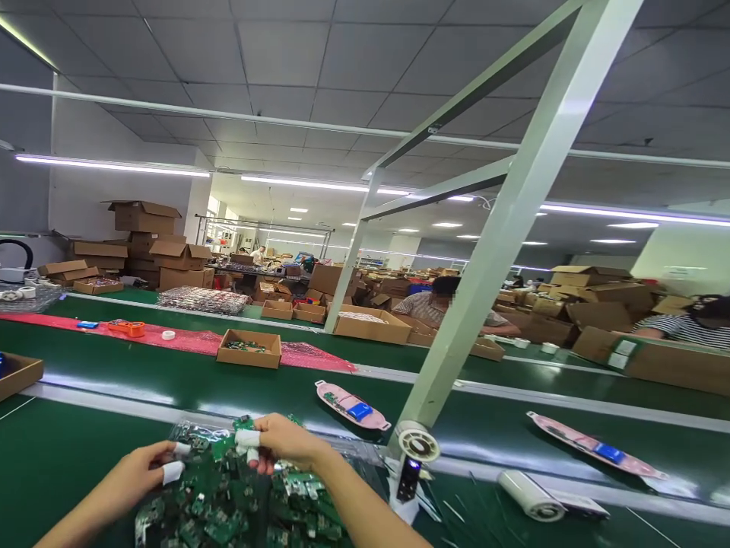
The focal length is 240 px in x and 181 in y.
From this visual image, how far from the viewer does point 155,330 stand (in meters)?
0.74

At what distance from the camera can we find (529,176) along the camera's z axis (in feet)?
1.62

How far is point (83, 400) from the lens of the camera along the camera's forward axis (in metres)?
0.34

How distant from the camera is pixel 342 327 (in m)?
1.33

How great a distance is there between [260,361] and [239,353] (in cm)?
8.2

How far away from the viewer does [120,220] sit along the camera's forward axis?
2073 mm

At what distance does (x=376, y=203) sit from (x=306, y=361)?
895 mm

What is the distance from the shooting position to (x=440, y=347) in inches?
21.56

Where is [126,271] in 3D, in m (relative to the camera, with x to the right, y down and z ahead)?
(-2.923, -0.058, 2.183)

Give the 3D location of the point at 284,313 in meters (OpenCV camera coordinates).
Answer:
(-0.438, 0.304, 1.362)

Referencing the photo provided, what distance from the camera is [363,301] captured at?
4.20m

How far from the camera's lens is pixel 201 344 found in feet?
2.46

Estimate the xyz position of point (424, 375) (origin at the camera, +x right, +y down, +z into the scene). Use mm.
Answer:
(104, 266, 571)

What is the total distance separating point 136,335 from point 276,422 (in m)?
0.74

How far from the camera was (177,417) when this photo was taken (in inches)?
15.60

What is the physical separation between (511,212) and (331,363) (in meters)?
0.78
